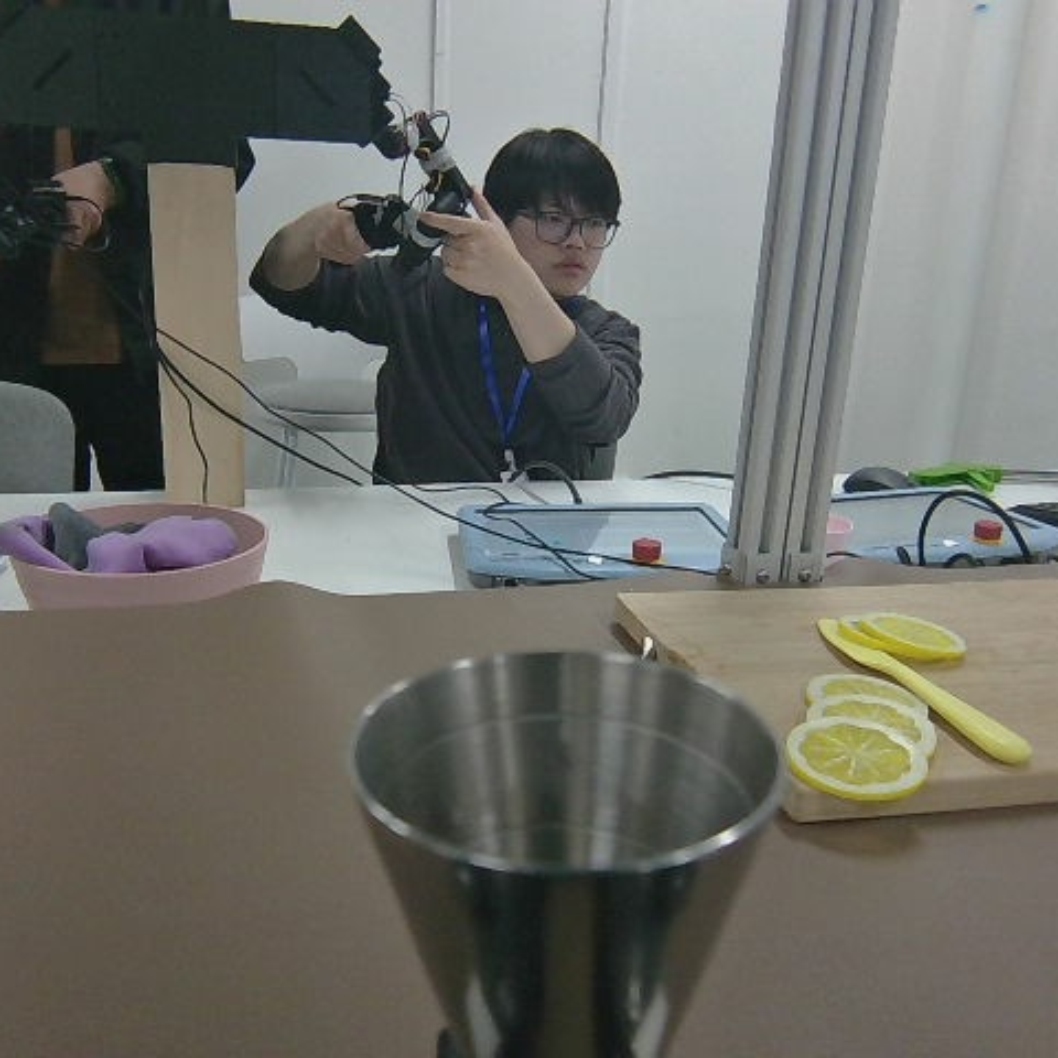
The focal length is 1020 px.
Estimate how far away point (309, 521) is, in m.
1.201
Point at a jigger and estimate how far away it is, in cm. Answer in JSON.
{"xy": [569, 805], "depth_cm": 20.1}
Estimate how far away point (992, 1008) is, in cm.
33.8
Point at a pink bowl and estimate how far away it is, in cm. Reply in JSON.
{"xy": [49, 589], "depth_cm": 72.1}
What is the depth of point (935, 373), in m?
2.670
